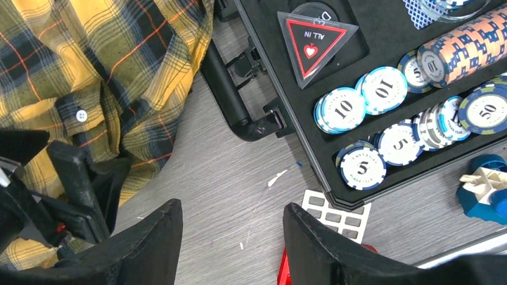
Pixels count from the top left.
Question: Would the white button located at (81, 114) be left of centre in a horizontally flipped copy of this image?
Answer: No

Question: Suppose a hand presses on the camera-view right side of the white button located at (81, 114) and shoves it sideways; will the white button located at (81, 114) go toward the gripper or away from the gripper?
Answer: Away from the gripper

